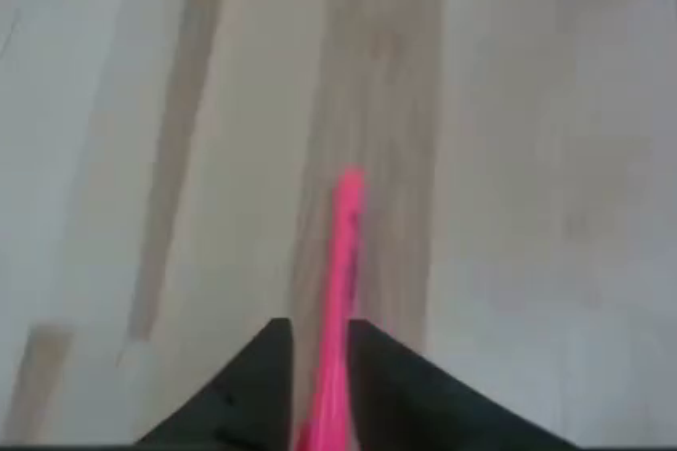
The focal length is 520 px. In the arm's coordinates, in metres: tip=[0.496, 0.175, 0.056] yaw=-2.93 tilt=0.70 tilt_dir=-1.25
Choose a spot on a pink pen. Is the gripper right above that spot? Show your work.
Pink pen: pixel (328, 334)
Where the gripper would land: (319, 371)
Offset right in the picture ≈ 0.003 m
Offset up in the picture ≈ 0.013 m
Picture right, in the arm's axes = (cos(yaw), sin(yaw)) = (cos(-2.93), sin(-2.93)) = (-0.978, -0.210)
Picture up, in the arm's axes = (-sin(yaw), cos(yaw)) = (0.210, -0.978)
Move = offset right * picture right + offset up * picture up = 0.003 * (-0.978, -0.210) + 0.013 * (0.210, -0.978) = (0.000, -0.013) m
Goal = tip + move = (0.496, 0.175) + (0.000, -0.013) = (0.496, 0.162) m
Distance to move = sqrt(0.000^2 + (-0.013)^2) = 0.013 m
Lined up (within 0.02 m)? 0.013 < 0.02, so yes
